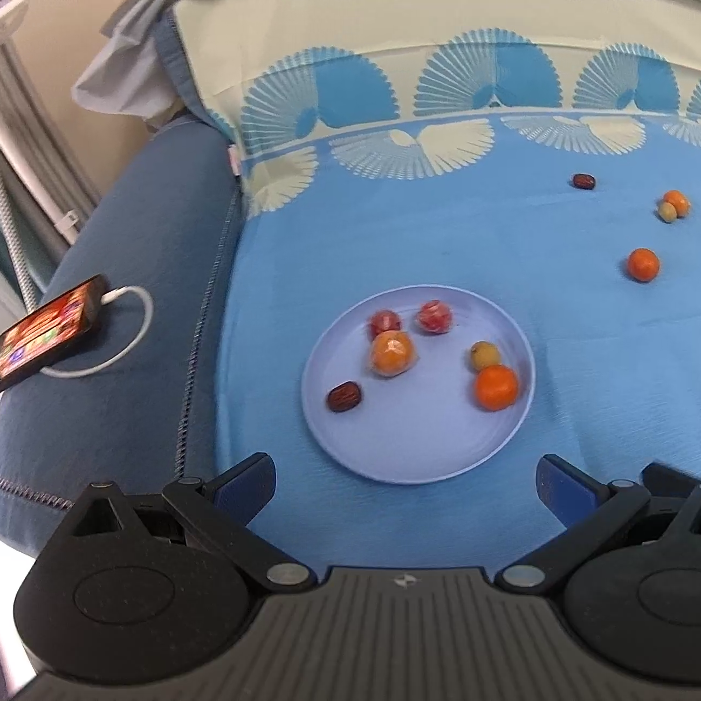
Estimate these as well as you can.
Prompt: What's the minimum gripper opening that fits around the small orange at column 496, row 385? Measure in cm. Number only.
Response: 3.7

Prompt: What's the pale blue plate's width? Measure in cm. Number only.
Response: 20.1

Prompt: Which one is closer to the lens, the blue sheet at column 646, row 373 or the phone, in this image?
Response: phone

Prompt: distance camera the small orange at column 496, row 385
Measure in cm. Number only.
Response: 31.9

